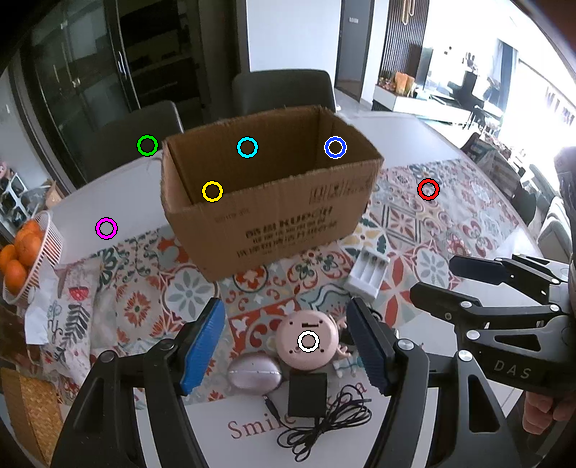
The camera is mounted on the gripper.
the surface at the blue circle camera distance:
295 millimetres
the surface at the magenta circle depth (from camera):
349 millimetres
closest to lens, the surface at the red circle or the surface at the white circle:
the surface at the white circle
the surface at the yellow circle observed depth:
337 millimetres
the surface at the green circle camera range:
498 millimetres
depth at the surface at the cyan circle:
295 millimetres
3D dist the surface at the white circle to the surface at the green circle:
634 millimetres
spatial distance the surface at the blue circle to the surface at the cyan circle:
128 millimetres
